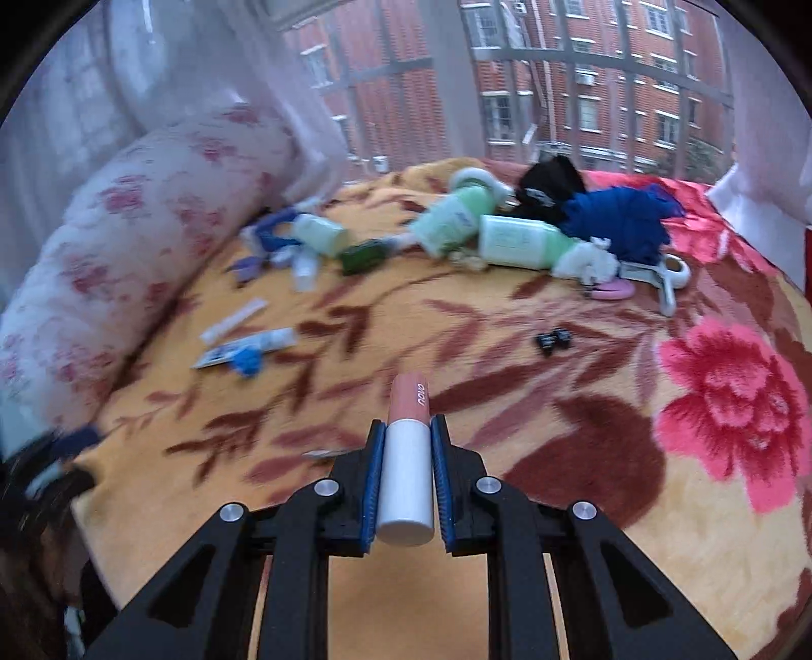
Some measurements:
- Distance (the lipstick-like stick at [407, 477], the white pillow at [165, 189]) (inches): 19
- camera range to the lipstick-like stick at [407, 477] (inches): 3
